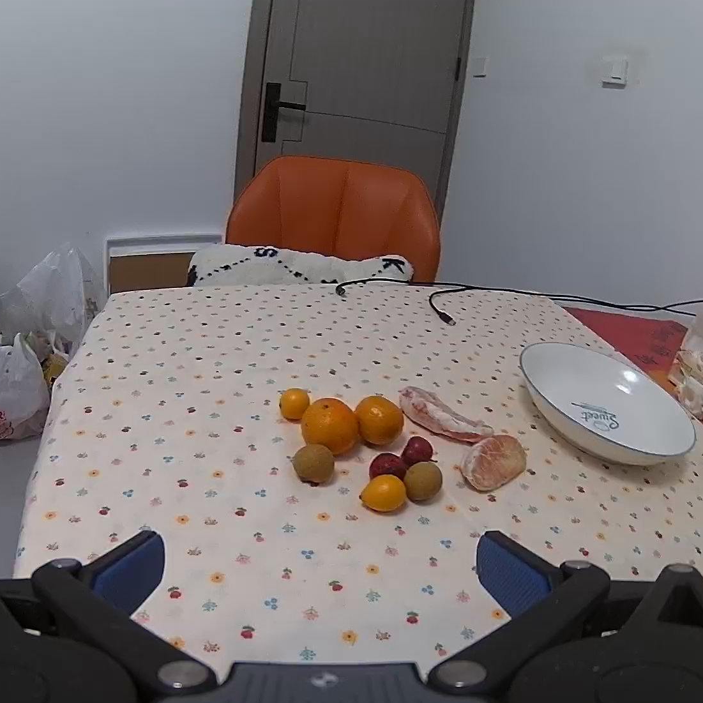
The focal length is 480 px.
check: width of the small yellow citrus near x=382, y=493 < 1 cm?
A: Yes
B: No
B: No

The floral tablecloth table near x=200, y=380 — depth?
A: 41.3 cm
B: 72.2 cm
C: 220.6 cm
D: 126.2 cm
A: 41.3 cm

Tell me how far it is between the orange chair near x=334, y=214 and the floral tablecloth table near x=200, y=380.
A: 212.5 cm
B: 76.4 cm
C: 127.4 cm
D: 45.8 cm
B: 76.4 cm

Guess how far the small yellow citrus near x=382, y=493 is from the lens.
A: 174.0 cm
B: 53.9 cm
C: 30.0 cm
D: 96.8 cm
C: 30.0 cm

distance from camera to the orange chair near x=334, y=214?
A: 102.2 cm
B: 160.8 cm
A: 102.2 cm

